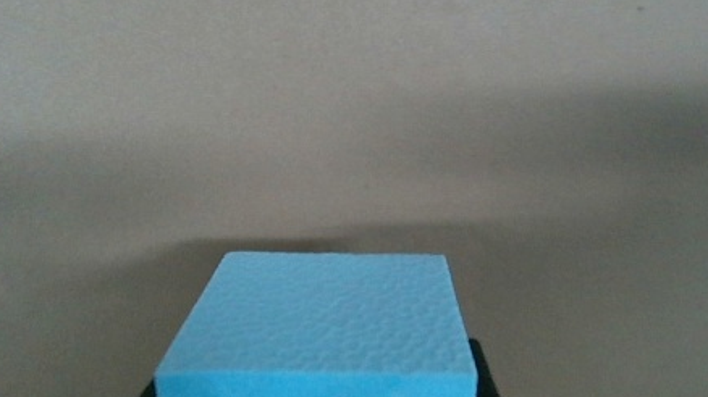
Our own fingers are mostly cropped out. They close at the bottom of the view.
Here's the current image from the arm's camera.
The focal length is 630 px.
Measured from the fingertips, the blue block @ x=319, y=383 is 0.05 meters away.
